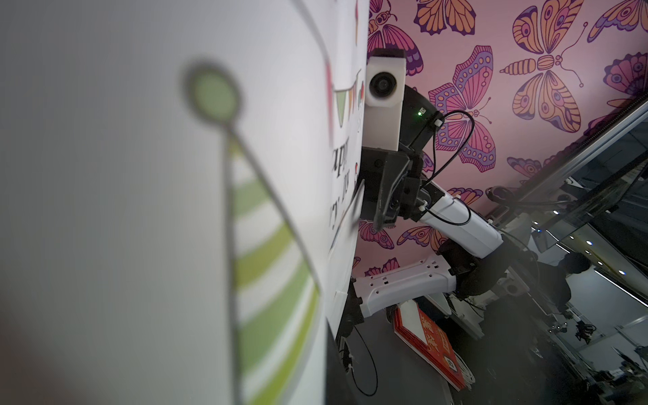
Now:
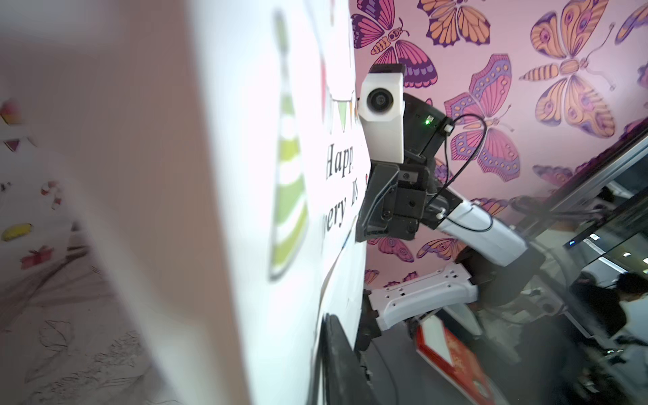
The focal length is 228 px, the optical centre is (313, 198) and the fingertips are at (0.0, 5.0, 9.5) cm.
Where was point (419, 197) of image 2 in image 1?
[413, 184]
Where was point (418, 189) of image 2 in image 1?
[413, 177]
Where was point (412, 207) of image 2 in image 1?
[407, 194]
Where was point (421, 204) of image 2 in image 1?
[415, 191]
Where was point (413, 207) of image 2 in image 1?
[408, 194]
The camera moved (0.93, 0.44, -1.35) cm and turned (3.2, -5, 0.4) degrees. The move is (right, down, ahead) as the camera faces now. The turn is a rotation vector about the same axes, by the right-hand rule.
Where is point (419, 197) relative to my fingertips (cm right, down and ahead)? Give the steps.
Same point in image 1: (413, 184)
Lens distortion: small
With the camera's turn undone = (413, 184) rotated by (-3.2, 5, -0.4) degrees = (437, 196)
Shift in x = 437 - 419 = 18 px
Pixels from centre = 437 - 313 = 124 px
Depth = (focal length × move right - pixels from centre × move ahead) / shift = (228 × 0.93 - 124 × (-1.35)) / 18 = (212.04 - (-167.4)) / 18 = 379.44 / 18 = 21.1 cm
Right of the camera = (x - centre x) × depth / focal length = (419 - 313) × 21.1 / 228 = 9.8 cm
Down from the camera = (y - centre y) × depth / focal length = (197 - 198) × 21.1 / 228 = -0.1 cm
Offset = (right, down, depth) - fingertips = (9.8, -0.1, 21.1) - (0.0, 5.0, 9.5) = (9.8, -5.1, 11.6) cm
If I closed now, would that point be between the fingertips? no
